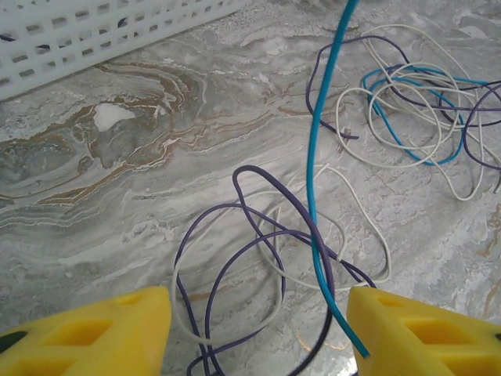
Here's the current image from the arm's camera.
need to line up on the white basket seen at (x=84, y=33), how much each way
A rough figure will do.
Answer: 87 millimetres left and 76 millimetres up.
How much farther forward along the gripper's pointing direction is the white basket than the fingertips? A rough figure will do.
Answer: 100 millimetres.
